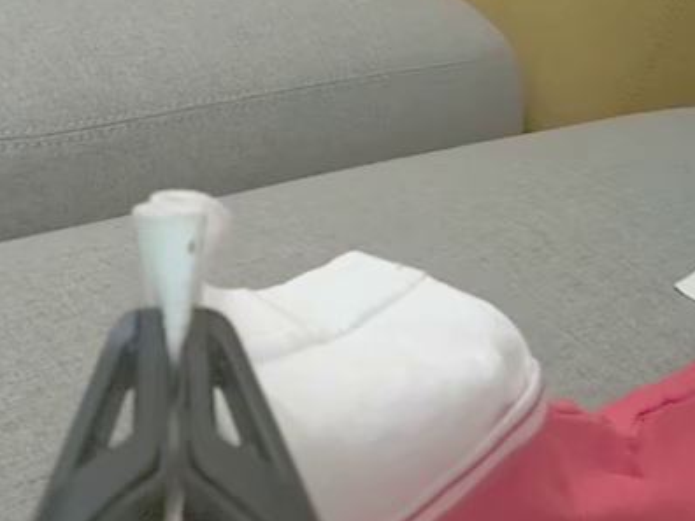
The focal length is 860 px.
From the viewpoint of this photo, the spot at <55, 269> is 0.31 m away.
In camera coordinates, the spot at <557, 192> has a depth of 0.45 m.
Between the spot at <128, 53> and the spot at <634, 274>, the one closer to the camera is the spot at <634, 274>.
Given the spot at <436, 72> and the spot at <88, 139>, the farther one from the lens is the spot at <436, 72>.
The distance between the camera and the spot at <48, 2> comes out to 0.53 m.
